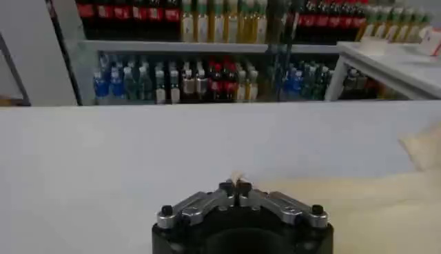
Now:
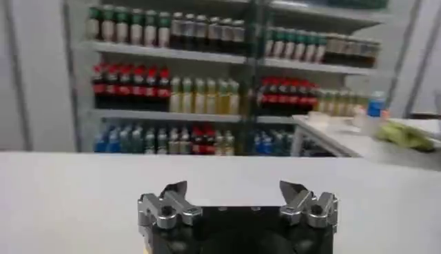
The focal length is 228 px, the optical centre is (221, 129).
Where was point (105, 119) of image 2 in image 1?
[102, 52]
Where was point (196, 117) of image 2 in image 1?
[213, 48]
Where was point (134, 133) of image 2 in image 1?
[139, 70]
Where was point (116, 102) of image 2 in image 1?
[113, 30]
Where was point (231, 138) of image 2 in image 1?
[255, 73]
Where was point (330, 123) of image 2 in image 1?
[387, 51]
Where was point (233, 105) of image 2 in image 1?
[261, 30]
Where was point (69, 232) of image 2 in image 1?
out of view
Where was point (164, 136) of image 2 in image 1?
[176, 72]
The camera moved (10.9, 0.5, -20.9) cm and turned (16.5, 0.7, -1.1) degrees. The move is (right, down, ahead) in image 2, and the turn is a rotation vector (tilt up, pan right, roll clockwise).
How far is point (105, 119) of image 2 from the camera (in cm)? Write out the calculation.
Match in image 1: (102, 52)
Lens distortion: small
Without the rotation = (102, 52) rotated by (-16.5, -0.7, 1.1) degrees = (106, 118)
Shift in x = 106 - 105 = 1 px, too small to triangulate
Estimated depth ~ 157.2 cm
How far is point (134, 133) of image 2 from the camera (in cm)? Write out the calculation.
Match in image 1: (139, 70)
Lens distortion: small
Without the rotation = (139, 70) rotated by (-16.5, -0.7, 1.1) degrees = (139, 135)
Shift in x = 139 - 134 = 5 px, too small to triangulate
Estimated depth ~ 135.7 cm
